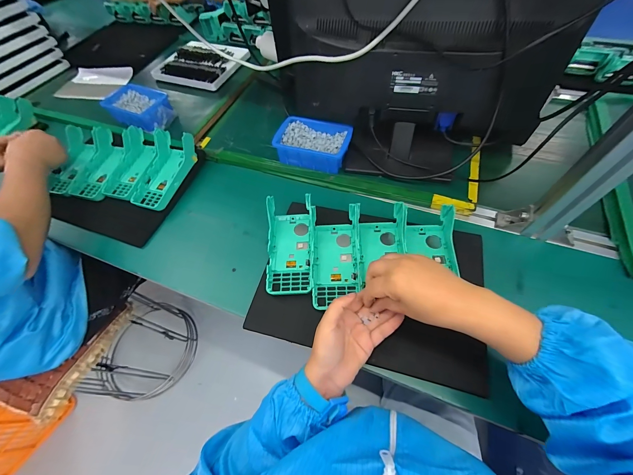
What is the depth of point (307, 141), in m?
0.541
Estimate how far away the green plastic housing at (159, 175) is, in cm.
55.5
